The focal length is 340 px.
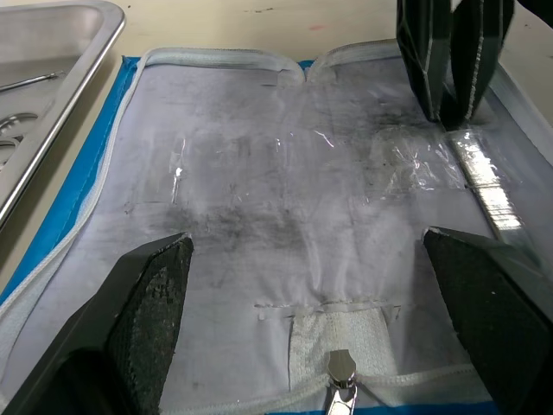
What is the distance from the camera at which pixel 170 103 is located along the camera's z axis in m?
0.154

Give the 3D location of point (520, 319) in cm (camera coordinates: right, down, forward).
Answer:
(4.5, 2.1, 6.2)

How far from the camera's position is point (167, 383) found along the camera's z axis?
8.2cm

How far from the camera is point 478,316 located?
7.3cm

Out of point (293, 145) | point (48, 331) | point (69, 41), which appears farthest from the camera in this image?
point (69, 41)

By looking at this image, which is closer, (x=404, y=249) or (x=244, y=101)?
(x=404, y=249)

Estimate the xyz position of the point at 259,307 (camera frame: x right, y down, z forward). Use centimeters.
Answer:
(-0.5, 2.7, 9.3)

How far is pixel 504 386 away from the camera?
6.6 centimetres

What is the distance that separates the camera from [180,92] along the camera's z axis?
6.32 inches

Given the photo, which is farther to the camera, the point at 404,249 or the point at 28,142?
the point at 28,142

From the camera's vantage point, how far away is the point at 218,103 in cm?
15.4

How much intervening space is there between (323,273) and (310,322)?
1.5 cm

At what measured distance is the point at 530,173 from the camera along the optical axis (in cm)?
11.0

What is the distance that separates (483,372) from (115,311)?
0.249ft

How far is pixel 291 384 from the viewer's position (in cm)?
8.0

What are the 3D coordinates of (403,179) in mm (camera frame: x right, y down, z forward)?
(42, -9, 114)

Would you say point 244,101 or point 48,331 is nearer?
point 48,331

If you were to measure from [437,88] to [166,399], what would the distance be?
132mm

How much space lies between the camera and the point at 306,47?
0.188 meters

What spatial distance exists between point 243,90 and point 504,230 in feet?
0.391

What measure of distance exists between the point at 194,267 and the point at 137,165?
50 mm

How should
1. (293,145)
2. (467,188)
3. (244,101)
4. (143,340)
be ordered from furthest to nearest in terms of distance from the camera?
(244,101), (293,145), (467,188), (143,340)

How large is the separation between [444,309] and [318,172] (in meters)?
0.058
